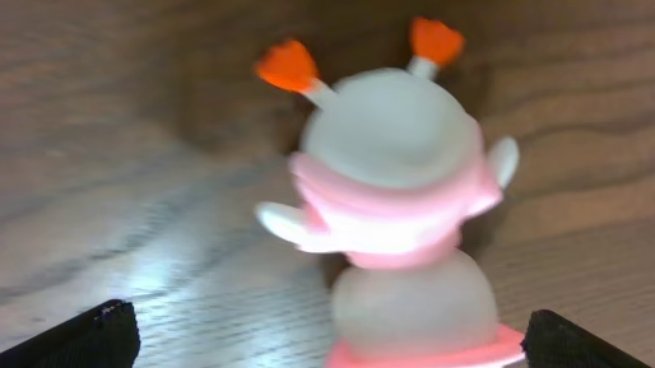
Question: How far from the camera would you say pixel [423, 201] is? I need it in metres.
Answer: I'd say 0.107 metres.

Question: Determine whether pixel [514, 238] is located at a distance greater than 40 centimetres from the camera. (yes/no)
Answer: No

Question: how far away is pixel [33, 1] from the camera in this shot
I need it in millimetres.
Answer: Somewhere near 120 millimetres.

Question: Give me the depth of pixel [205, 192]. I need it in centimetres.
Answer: About 14.3 centimetres.

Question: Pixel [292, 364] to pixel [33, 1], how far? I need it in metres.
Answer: I'd say 0.153 metres.

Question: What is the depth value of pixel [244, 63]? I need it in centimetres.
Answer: Pixel [244, 63] sits about 13.3 centimetres away.

